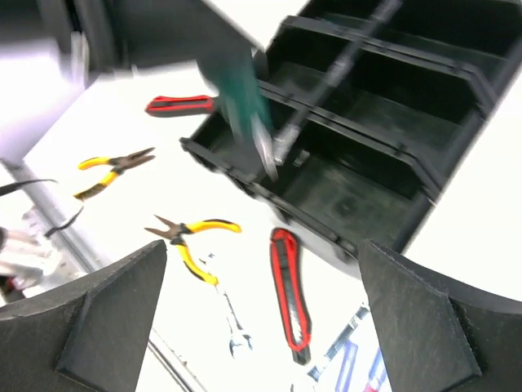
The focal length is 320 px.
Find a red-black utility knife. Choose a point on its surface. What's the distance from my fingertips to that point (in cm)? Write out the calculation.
Where the fingertips would meet: at (260, 248), depth: about 14.9 cm
Red-black utility knife: at (285, 247), depth: about 39.1 cm
Forward = object depth - fingertip depth = 39.1 - 14.9 = 24.2 cm
Right of the fingertips: about 2.7 cm
Down from the fingertips: about 3.6 cm
Total distance = sqrt(forward^2 + right^2 + down^2) = sqrt(24.2^2 + 2.7^2 + 3.6^2) = 24.6 cm
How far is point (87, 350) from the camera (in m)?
0.084
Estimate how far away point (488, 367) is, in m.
0.064
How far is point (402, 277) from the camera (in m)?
0.101
